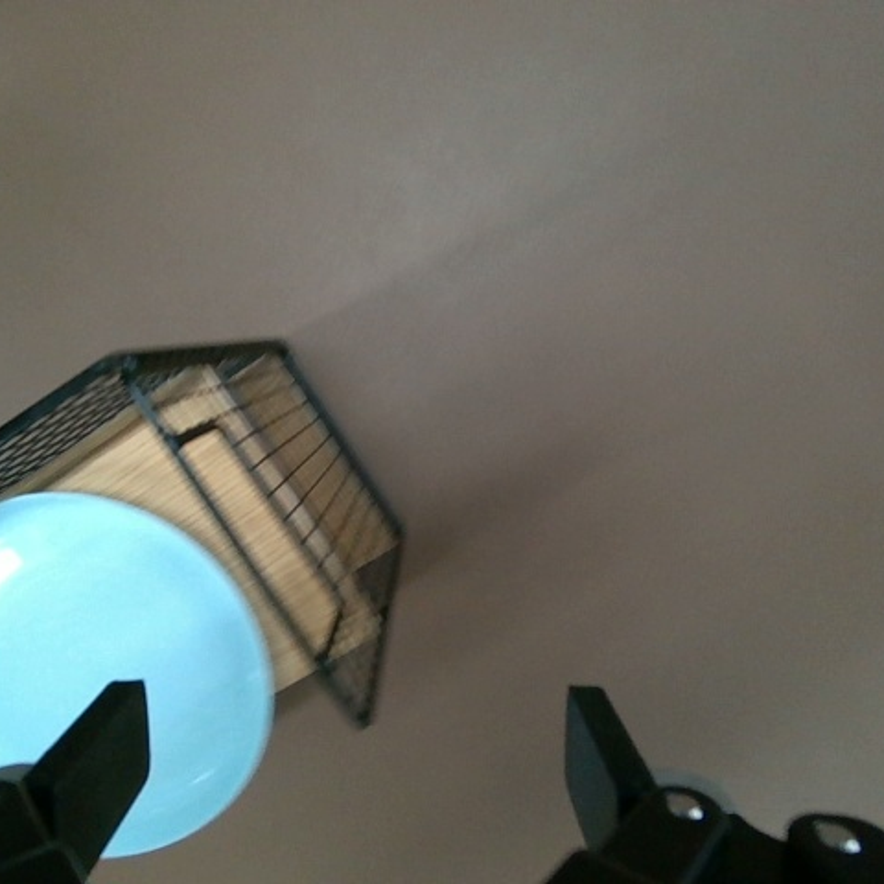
I need to line up with the plate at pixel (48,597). How far sideways?
=> 15.0 centimetres to the left
How much more must the gripper move forward for its fingers to be level with the plate?
=> 15.1 centimetres
